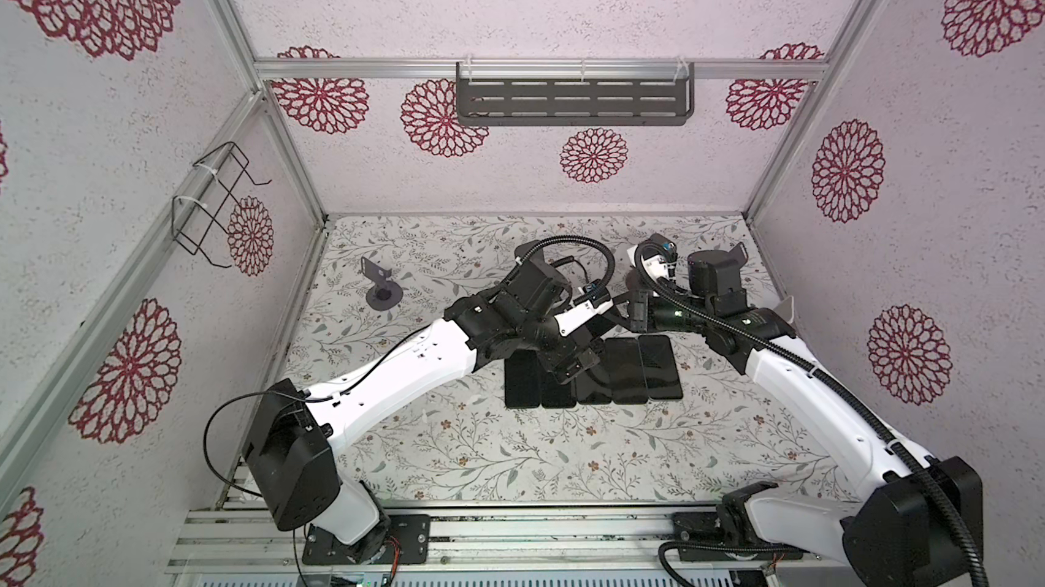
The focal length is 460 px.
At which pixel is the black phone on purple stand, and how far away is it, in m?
(522, 387), 0.923 m
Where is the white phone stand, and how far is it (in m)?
(787, 309), 0.911 m
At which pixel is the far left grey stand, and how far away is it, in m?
(386, 294), 1.064 m
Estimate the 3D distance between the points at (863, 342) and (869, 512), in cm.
59.8
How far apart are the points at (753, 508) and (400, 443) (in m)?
0.59
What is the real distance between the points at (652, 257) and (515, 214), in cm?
59.3
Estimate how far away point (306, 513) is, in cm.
45.4
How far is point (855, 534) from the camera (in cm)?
44.3
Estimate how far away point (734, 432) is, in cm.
87.3
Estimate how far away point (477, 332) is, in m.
0.54
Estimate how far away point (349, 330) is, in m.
1.01
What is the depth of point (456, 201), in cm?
126.1
